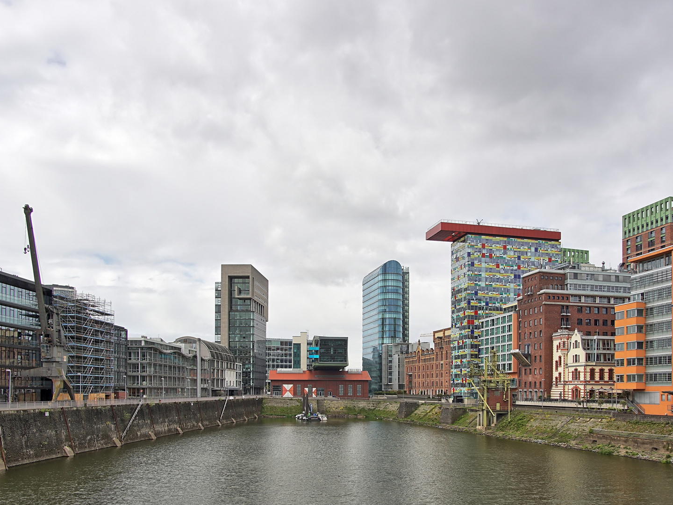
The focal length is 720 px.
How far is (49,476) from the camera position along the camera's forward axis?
62.2m

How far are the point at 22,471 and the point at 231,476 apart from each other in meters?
17.6

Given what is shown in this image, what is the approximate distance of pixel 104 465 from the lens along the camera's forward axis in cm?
7194

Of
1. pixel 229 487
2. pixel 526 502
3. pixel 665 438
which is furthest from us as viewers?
pixel 665 438

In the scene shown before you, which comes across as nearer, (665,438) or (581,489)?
(581,489)

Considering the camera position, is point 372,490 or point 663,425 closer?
point 372,490

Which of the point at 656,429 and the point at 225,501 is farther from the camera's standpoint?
the point at 656,429

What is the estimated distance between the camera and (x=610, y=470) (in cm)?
6496

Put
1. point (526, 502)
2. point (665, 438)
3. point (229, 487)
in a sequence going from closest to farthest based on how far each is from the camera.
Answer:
point (526, 502)
point (229, 487)
point (665, 438)

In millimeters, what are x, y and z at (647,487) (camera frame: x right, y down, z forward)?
(24317, 18379, 54666)

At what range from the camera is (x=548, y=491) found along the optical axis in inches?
2153

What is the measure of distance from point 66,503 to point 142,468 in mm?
20206

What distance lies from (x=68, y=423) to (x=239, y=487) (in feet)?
94.8

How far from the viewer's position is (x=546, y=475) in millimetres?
62750

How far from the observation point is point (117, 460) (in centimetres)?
7685

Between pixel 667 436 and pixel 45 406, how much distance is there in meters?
64.5

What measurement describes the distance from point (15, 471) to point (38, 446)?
26.1ft

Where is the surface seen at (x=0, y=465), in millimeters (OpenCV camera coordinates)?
(-28547, 18220, 64306)

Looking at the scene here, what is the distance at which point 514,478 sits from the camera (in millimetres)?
62308

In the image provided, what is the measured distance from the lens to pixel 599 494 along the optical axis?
52875mm

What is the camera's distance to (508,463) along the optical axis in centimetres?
7268

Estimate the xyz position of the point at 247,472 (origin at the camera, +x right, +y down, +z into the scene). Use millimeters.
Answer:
(-8319, 20800, 69168)

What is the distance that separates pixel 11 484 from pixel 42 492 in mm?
4117
